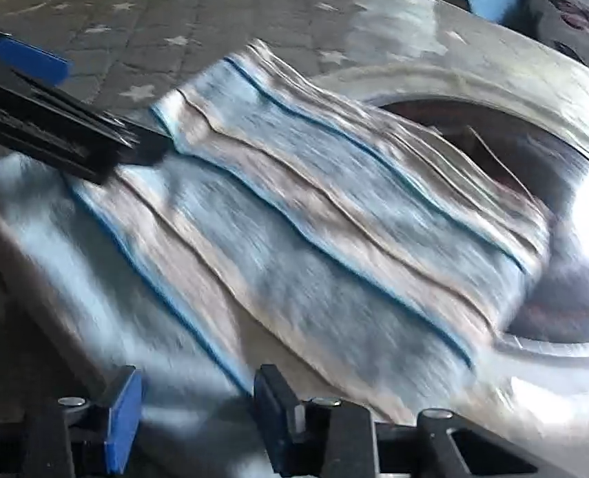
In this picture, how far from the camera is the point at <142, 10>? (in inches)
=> 17.9 in
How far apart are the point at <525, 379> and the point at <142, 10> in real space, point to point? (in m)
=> 0.458 m
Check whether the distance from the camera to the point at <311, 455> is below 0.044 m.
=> no
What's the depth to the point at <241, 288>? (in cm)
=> 18.9 cm
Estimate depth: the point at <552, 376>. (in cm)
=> 19.3 cm
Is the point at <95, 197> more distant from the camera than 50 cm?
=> no
